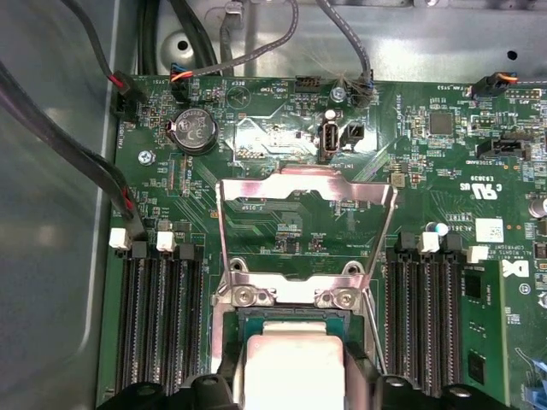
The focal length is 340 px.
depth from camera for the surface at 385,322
15.7 cm
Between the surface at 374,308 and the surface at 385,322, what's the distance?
0.8 cm
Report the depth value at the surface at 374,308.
15.9 cm
